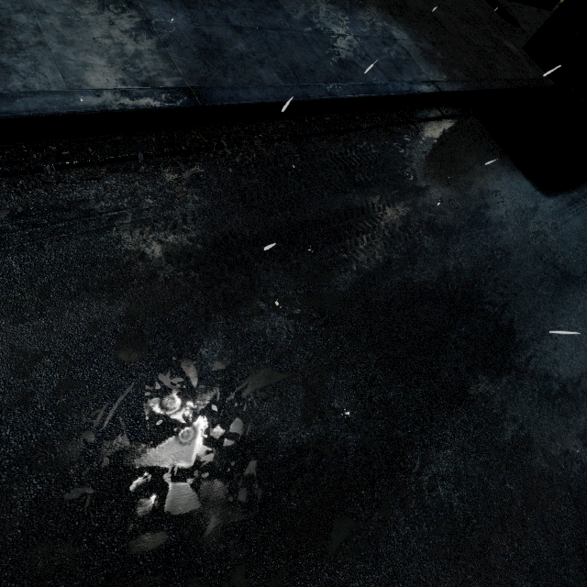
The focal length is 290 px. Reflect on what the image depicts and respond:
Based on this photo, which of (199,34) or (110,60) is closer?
(110,60)

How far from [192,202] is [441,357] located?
3.44m

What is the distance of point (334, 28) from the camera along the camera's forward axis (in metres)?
5.47

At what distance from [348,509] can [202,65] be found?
5.31 meters

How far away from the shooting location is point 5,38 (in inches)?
119

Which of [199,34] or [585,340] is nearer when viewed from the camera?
[199,34]

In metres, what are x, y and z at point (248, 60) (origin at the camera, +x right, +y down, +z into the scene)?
(-0.65, -3.36, 4.22)

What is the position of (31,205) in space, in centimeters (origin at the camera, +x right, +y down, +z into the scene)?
(-241, -81, 271)

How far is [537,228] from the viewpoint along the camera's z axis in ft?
18.0

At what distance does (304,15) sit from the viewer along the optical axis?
5.30 m

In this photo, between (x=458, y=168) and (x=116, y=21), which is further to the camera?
(x=458, y=168)

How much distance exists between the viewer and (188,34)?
402cm

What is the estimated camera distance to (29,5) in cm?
330

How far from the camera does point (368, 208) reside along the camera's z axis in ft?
13.8

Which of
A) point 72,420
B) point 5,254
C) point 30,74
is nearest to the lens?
point 72,420

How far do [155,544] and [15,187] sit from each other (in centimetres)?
325

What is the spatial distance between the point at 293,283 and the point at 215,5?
4622 mm

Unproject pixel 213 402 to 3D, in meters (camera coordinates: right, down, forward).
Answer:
(-0.70, 0.94, 2.54)

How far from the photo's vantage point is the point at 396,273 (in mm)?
3863

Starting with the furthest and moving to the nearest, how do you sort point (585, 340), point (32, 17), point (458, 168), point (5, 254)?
point (458, 168)
point (585, 340)
point (32, 17)
point (5, 254)

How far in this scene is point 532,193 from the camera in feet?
19.7

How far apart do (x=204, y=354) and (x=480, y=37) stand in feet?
36.3

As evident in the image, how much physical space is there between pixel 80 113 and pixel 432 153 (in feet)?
17.4
